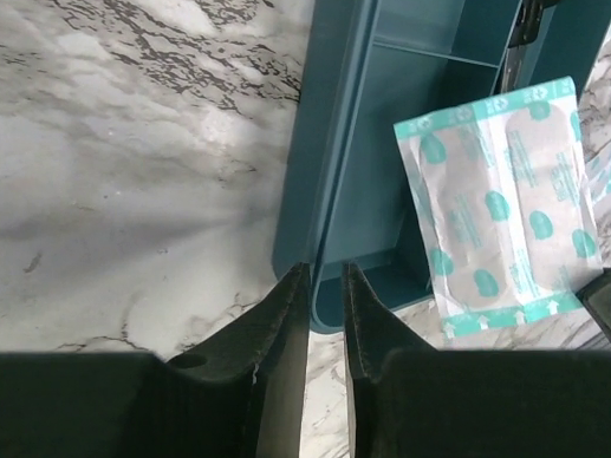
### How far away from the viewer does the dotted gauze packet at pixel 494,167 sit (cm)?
16.4

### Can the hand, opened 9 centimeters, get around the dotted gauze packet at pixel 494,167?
Yes.

